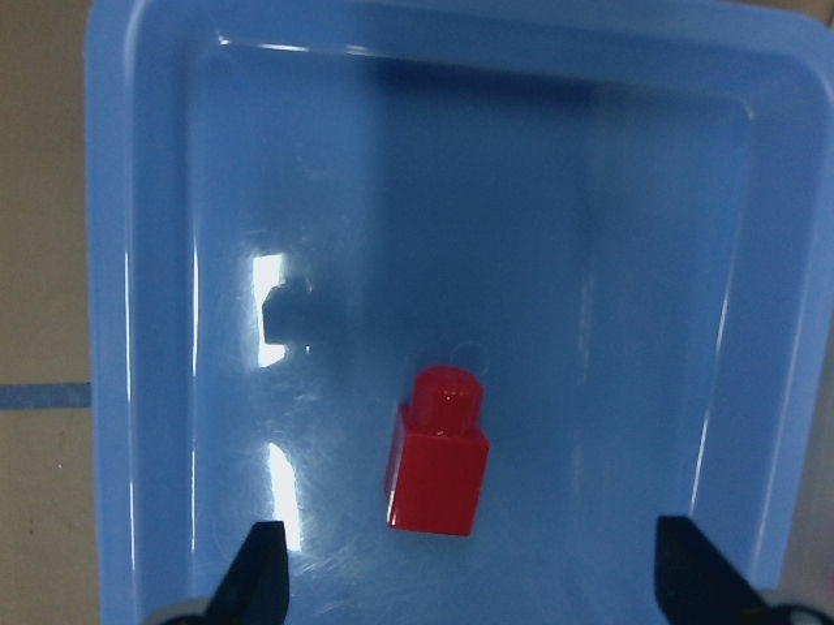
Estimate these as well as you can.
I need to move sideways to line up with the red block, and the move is 0.5 cm left.
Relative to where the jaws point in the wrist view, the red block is 0.3 cm up.
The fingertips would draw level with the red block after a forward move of 5.8 cm.
